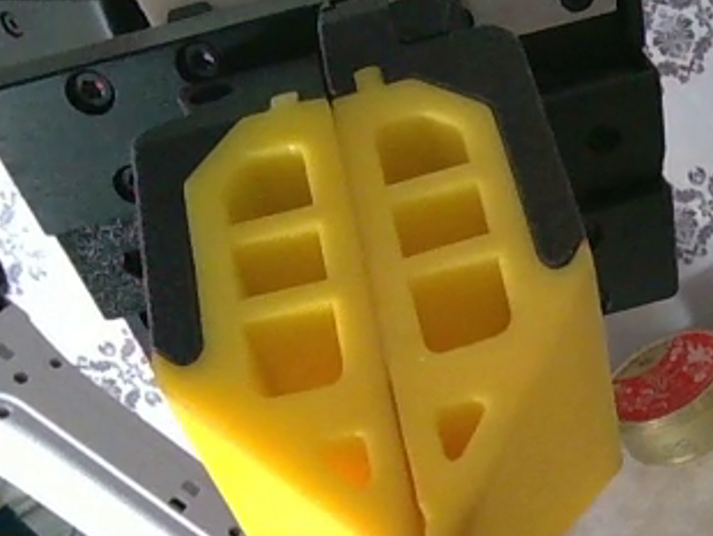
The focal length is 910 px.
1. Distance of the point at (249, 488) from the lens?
10 centimetres
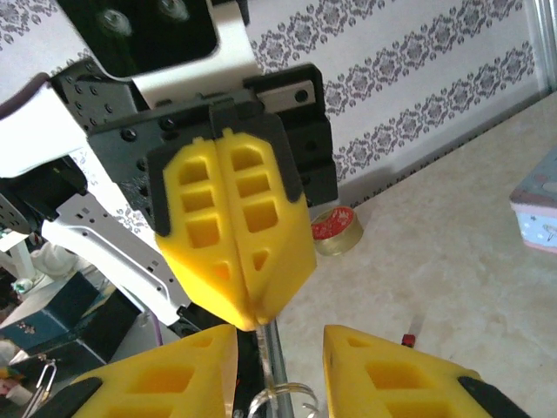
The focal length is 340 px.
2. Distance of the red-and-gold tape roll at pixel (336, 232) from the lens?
61 centimetres
